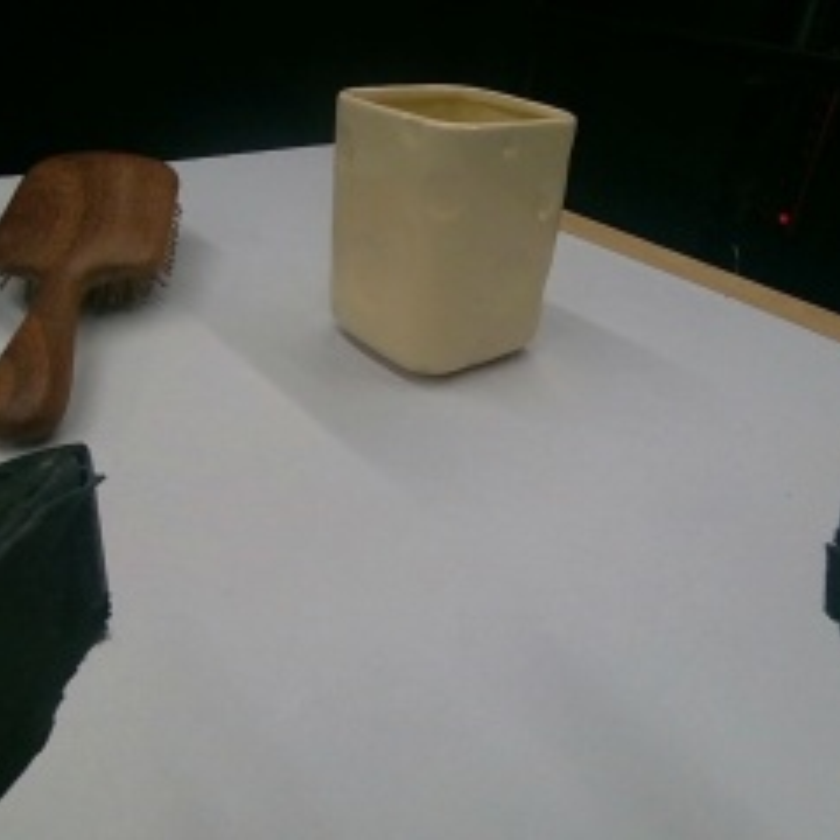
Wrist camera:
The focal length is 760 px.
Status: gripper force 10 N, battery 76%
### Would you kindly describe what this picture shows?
A pale yellow cup-like container and a brown hairbrush rest on a light-coloured table, with dark gripper fingers at the edges and a dark background.

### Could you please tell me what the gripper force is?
The gripper force is 10 N.

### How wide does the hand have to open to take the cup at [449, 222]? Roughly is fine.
10cm.

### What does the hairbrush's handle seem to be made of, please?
Wood

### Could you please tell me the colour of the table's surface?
White or light grey

